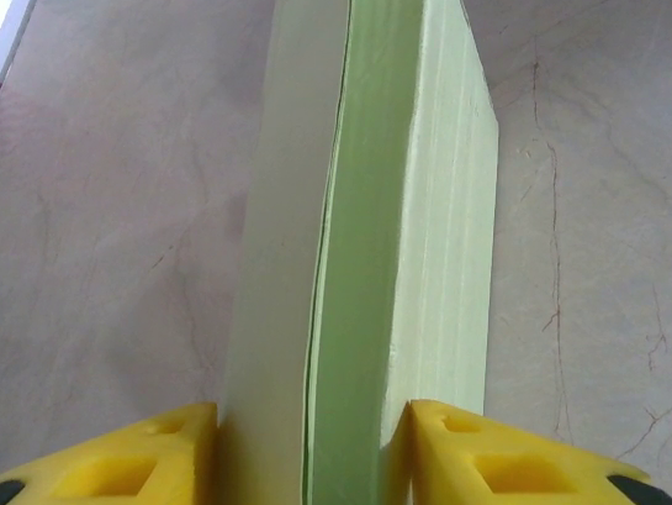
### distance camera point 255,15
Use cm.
It's roughly 27.1 cm from the lens.

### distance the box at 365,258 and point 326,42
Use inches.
About 1.8 in.

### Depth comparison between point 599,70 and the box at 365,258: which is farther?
I think point 599,70.

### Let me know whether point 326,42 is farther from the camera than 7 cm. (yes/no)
yes

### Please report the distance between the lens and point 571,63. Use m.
The camera is 0.185 m from point 571,63.

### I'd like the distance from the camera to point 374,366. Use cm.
7.6 cm.

